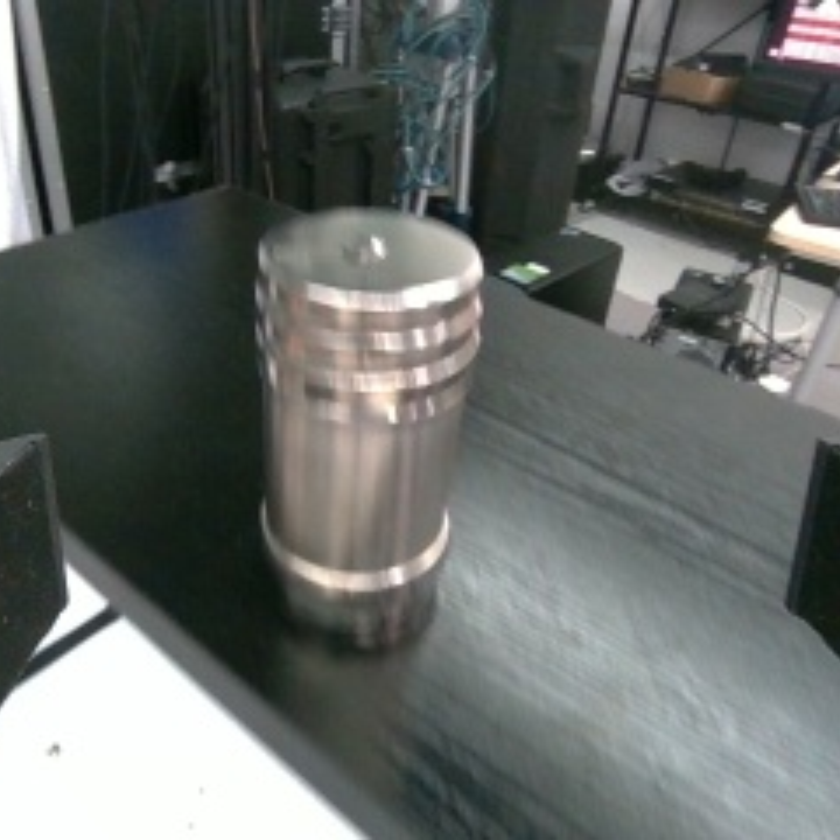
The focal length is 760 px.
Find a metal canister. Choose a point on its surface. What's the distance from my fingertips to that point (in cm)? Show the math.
Where the fingertips would meet: at (413, 462), depth: about 11.2 cm
Metal canister: at (372, 271), depth: about 12.9 cm
Forward = object depth - fingertip depth = 12.9 - 11.2 = 1.7 cm
Right of the fingertips: about -0.6 cm
Down from the fingertips: about -3.1 cm
Distance = sqrt(forward^2 + right^2 + down^2) = sqrt(1.7^2 + (-0.6)^2 + (-3.1)^2) = 3.6 cm
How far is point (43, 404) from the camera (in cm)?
22.9
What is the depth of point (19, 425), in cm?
22.0
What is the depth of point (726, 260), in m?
2.665
